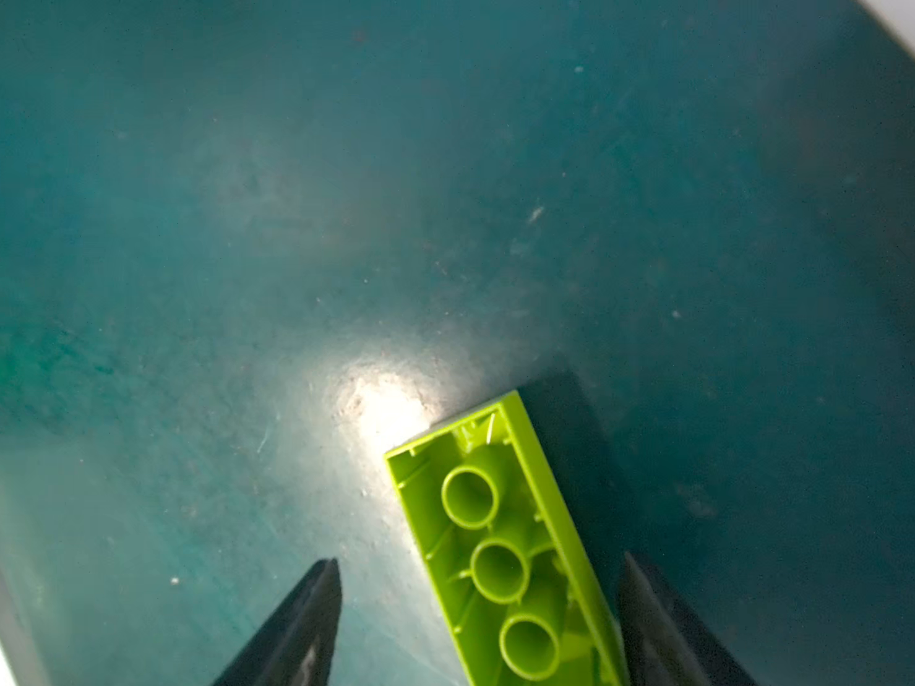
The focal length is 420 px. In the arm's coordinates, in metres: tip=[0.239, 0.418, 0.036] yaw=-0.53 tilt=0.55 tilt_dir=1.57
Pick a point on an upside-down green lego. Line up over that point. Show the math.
Upside-down green lego: at (508, 579)
Where the gripper would land: (457, 579)
Offset right in the picture: about 0.012 m
Offset up in the picture: about 0.002 m
Picture right, in the arm's axes = (cos(yaw), sin(yaw)) = (cos(-0.53), sin(-0.53)) = (0.863, -0.506)
Picture up, in the arm's axes = (-sin(yaw), cos(yaw)) = (0.506, 0.863)
Move = offset right * picture right + offset up * picture up = 0.012 * (0.863, -0.506) + 0.002 * (0.506, 0.863) = (0.011, -0.004) m
Target = tip + move = (0.239, 0.418) + (0.011, -0.004) = (0.250, 0.414) m
Distance to move = sqrt(0.011^2 + (-0.004)^2) = 0.012 m
Lined up to begin with (within 0.02 m)? 0.012 < 0.02, so yes
